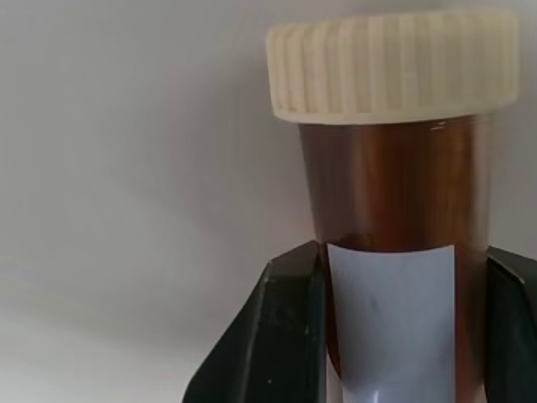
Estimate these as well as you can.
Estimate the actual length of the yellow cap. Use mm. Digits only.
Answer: 34
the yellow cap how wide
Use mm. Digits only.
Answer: 13
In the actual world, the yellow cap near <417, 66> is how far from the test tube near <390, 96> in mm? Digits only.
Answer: 5
